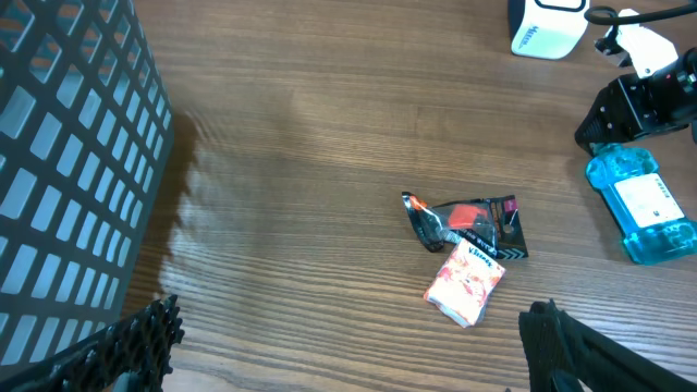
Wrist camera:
> Could you check which is nearer to the camera, the spot at x=557, y=150 or the spot at x=679, y=113?
the spot at x=679, y=113
> Work out which of the spot at x=302, y=252 and the spot at x=557, y=125 is closer to the camera.
the spot at x=302, y=252
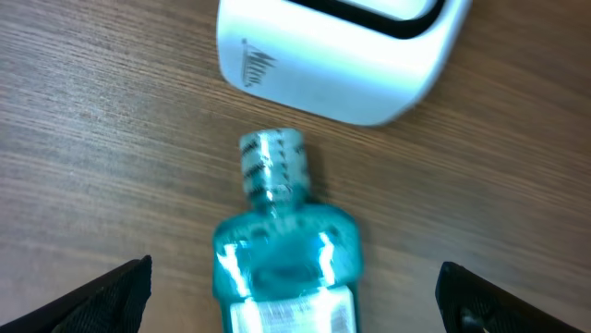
> Could you check which is nearer to the camera, the spot at x=253, y=261 or the spot at x=393, y=208?
the spot at x=253, y=261
> Work out which of the spot at x=506, y=146 and the spot at x=33, y=39 is closer to the camera.
the spot at x=33, y=39
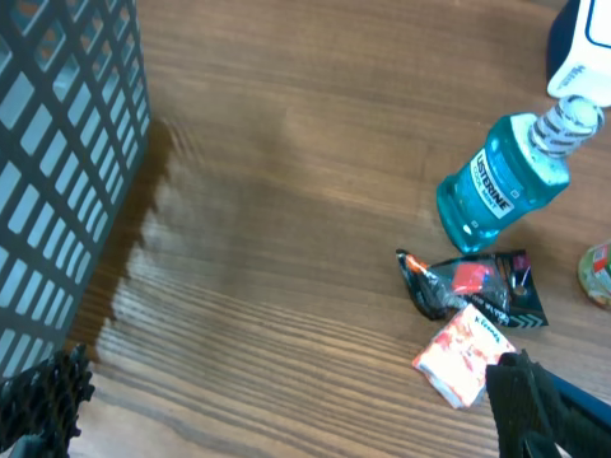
> Could you check which is nearer to the camera, the spot at x=365, y=46 or the spot at x=610, y=401?
the spot at x=610, y=401
> Work out which of the spot at x=404, y=24 and the spot at x=228, y=293 is closer to the camera.
the spot at x=228, y=293
